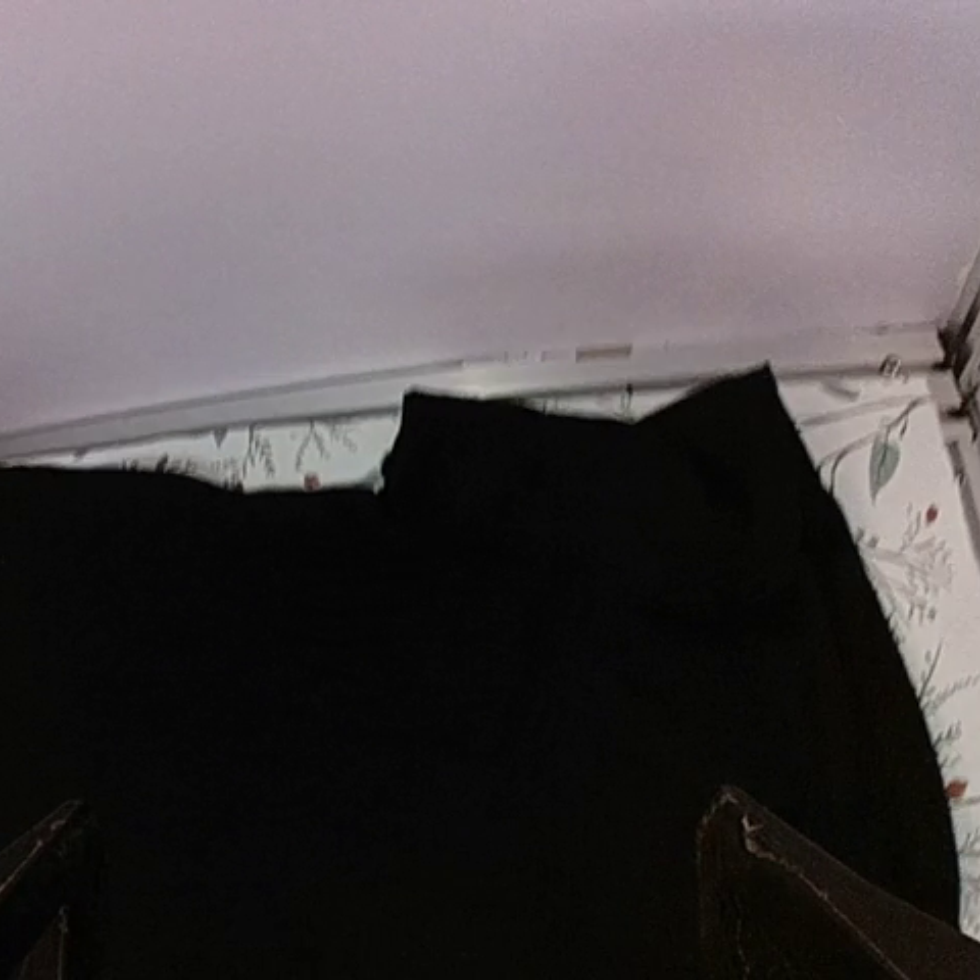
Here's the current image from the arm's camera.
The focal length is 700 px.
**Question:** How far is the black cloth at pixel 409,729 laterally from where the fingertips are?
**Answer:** 7 mm to the right.

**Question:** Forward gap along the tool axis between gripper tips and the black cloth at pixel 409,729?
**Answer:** That'd be 146 mm.

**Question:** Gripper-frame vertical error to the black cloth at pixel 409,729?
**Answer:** You'd move 122 mm down.

